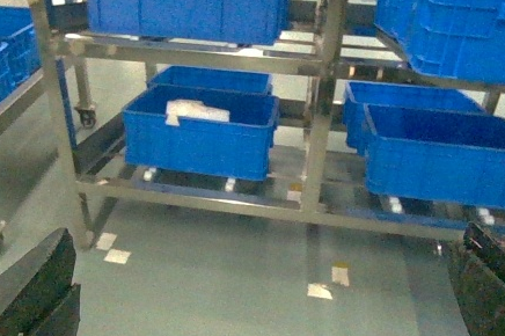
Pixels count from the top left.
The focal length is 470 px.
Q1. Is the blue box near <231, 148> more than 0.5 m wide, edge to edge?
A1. no

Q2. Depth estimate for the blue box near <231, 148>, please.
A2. 1.3 m

